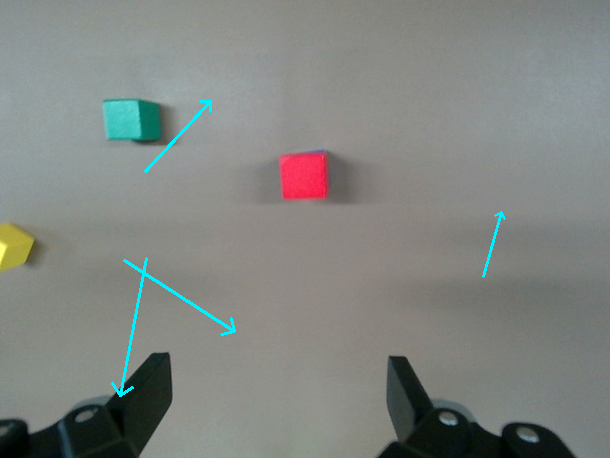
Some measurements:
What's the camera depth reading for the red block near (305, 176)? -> approximately 409 millimeters
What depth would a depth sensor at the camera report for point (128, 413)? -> approximately 114 millimeters
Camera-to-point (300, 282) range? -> approximately 539 millimeters
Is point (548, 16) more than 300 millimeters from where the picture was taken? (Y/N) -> Y
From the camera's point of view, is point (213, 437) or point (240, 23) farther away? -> point (213, 437)
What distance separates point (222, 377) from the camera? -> approximately 591 millimeters
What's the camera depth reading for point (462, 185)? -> approximately 481 millimeters
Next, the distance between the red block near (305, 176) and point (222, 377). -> approximately 373 millimeters
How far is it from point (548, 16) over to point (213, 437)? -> approximately 770 millimeters
